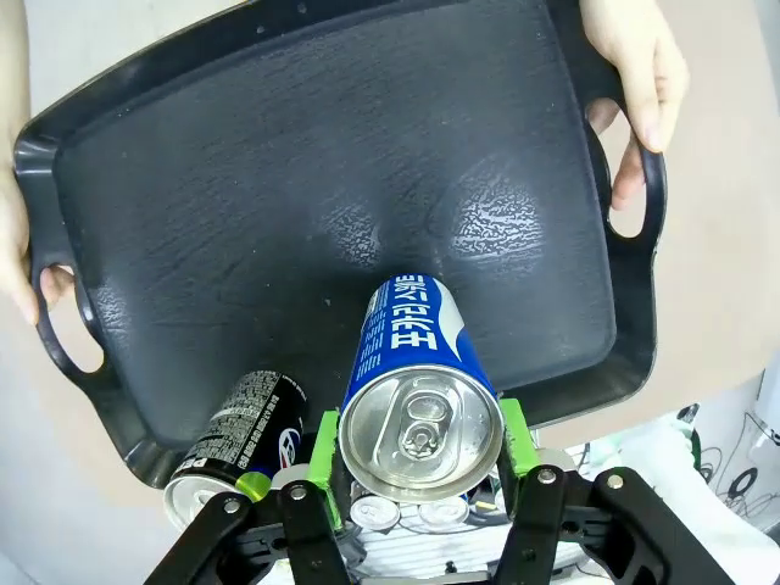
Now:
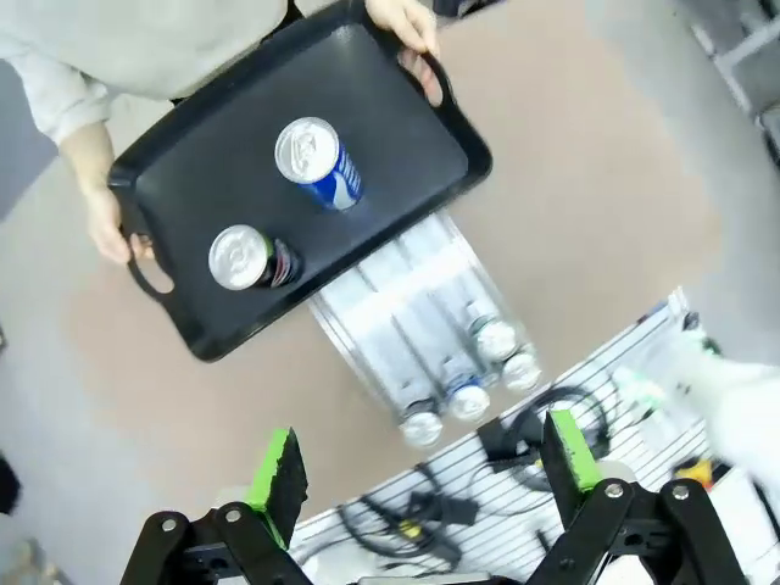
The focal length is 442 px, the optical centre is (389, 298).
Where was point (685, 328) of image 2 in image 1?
[678, 418]
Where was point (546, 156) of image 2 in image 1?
hidden
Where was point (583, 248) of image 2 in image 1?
hidden
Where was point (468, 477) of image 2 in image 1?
hidden
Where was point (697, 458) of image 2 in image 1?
hidden
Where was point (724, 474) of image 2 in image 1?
hidden
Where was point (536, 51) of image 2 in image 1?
[693, 61]
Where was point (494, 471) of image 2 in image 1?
hidden
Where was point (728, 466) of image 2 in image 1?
hidden
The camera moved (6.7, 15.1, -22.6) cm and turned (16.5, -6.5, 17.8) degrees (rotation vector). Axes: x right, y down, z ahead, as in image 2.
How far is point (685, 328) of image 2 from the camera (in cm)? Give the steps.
Same point in image 1: (678, 418)
Lens distortion: too large to triangulate
Depth by eye ≈ 79.4 cm
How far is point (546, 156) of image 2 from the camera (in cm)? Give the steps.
Same point in image 1: hidden, so can't triangulate
Depth by eye ≈ 65.7 cm
